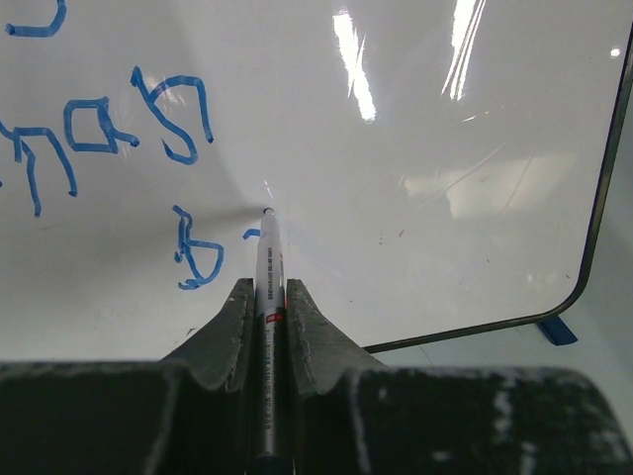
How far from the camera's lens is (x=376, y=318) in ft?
0.82

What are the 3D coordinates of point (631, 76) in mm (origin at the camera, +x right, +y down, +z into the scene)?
(147, -75, 211)

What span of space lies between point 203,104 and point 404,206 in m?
0.11

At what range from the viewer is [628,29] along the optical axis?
7.91 inches

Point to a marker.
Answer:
(270,266)

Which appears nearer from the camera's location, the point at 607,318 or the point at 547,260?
the point at 547,260

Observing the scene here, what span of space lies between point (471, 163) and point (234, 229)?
121mm

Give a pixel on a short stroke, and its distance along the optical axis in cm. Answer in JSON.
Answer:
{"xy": [198, 251], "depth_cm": 21.2}

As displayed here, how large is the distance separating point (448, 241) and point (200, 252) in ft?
0.43

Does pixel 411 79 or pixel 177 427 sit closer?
pixel 177 427

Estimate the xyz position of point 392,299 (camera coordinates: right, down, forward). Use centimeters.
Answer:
(4.2, 3.5, 24.6)

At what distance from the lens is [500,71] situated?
0.20 m

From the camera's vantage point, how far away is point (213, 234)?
20.9 centimetres

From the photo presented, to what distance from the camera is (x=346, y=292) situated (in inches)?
9.39

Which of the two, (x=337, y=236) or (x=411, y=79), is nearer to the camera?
(x=411, y=79)

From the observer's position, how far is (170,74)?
6.80 inches

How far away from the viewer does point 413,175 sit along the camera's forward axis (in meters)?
0.21

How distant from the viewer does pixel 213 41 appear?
0.17m

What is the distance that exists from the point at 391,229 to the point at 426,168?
0.115 ft
